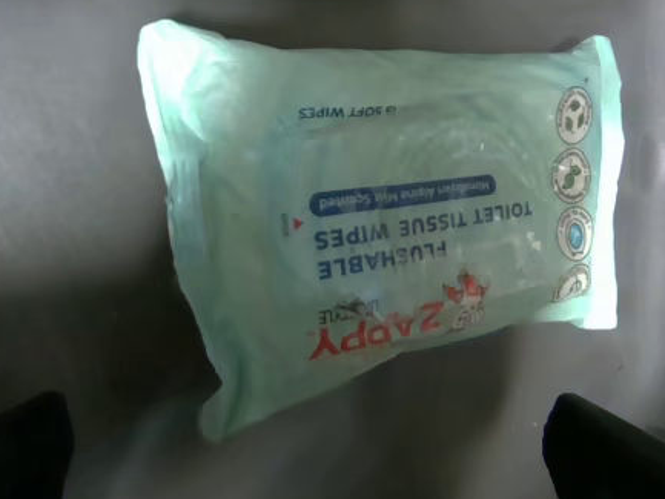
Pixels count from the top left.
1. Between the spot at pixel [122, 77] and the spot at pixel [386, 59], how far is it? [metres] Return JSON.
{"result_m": 0.056}
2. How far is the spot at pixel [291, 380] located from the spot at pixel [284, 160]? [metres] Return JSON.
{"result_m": 0.046}
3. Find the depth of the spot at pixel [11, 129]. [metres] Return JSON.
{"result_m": 0.091}
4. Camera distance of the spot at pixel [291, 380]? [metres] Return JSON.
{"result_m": 0.105}
